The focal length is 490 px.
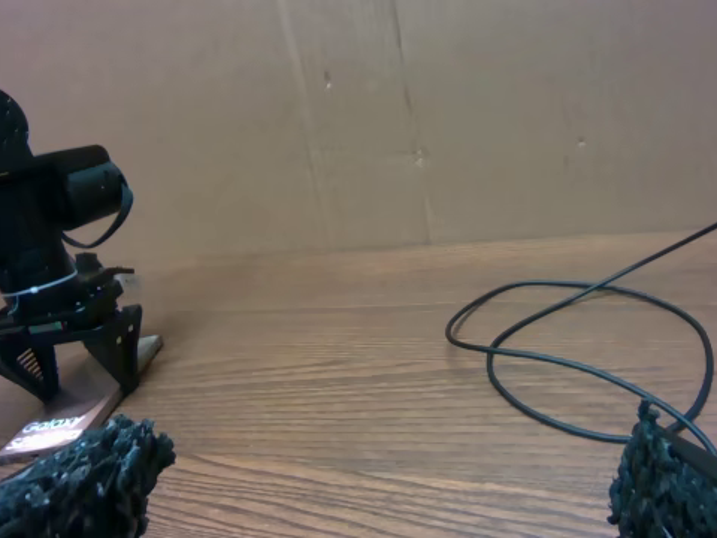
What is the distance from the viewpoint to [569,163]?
54.8 cm

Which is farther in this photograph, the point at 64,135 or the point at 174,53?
the point at 64,135

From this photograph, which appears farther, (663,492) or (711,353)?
(711,353)

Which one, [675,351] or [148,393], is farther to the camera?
[148,393]

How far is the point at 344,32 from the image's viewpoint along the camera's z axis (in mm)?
572

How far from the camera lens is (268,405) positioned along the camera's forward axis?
0.414 metres

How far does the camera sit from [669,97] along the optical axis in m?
0.485

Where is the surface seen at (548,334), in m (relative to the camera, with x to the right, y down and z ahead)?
(0.168, 0.057, 0.417)

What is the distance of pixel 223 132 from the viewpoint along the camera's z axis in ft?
2.249

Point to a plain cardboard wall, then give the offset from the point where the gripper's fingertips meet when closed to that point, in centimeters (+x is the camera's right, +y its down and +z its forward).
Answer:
[516, 120], offset (17.6, -20.6, 45.3)

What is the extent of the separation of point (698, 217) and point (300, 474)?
507 millimetres

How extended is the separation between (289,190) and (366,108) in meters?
0.165

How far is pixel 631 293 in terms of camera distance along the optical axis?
44.0cm

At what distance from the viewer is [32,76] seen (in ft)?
2.479

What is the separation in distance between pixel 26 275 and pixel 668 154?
632 mm

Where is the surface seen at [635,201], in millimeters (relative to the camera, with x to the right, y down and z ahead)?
(322, -79, 539)

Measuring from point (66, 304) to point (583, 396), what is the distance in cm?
42.1

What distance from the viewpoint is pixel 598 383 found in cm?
34.9
